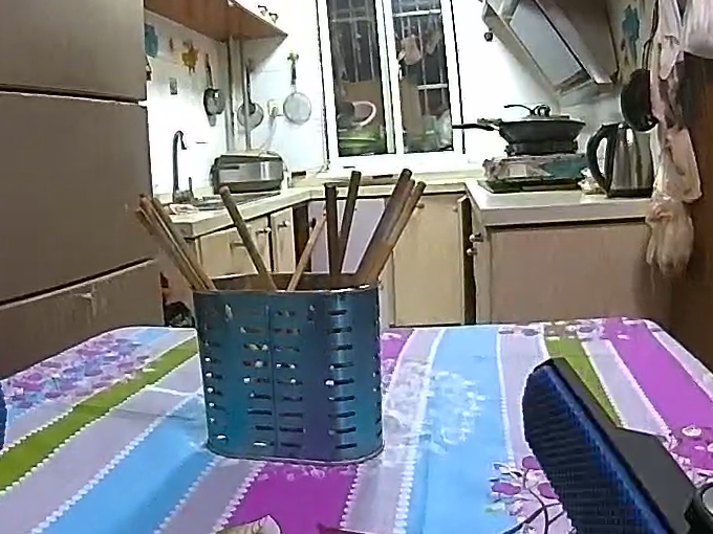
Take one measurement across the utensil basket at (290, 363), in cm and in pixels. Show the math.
True span ≈ 13.8 cm
Edge pixels: (203, 371), (379, 368)
Span in pixels = sqrt((379 - 203)^2 + (371 - 368)^2) = 176 px
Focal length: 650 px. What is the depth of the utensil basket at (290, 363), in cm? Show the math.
Depth = focal length * true span / span in pixels = 650 * 13.8 / 176 = 51.0 cm
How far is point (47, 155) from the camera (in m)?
1.089
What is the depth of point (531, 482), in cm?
38.0
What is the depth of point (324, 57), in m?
3.656
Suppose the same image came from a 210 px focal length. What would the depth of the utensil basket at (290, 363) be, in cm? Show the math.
Depth = focal length * true span / span in pixels = 210 * 13.8 / 176 = 16.5 cm
